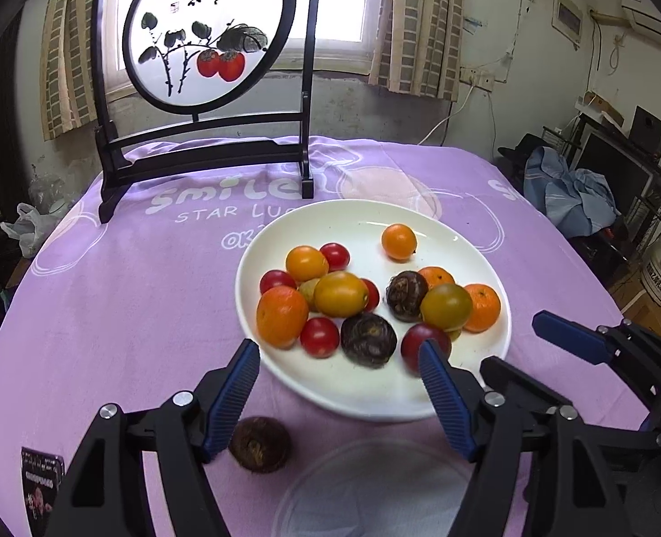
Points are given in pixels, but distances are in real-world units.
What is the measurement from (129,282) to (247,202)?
185mm

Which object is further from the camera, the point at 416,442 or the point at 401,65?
the point at 401,65

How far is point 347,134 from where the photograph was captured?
101.5cm

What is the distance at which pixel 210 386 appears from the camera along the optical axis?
0.084 metres

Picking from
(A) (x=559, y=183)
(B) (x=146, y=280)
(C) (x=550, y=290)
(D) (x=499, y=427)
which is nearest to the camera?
(D) (x=499, y=427)

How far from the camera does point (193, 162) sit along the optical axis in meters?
0.388

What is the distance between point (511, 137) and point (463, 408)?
1.459 meters

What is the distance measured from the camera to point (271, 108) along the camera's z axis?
0.888m

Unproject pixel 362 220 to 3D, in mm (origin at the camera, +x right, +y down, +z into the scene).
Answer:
(38, -58, 327)

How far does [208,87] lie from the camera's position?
12.00 inches

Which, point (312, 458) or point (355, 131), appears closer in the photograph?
point (312, 458)

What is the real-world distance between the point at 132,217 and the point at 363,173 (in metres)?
0.372

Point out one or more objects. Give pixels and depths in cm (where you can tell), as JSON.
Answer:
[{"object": "painted screen", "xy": [203, 45]}, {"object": "white plate", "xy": [387, 392], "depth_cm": 19.0}, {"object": "purple tablecloth", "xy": [130, 302], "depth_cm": 23.1}]

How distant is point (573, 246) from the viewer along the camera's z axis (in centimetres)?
70.8

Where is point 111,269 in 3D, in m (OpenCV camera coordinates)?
(-0.262, 0.000, 0.256)

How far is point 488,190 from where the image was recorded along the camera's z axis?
1.452ft

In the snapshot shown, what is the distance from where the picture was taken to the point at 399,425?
0.177m

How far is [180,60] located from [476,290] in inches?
18.84
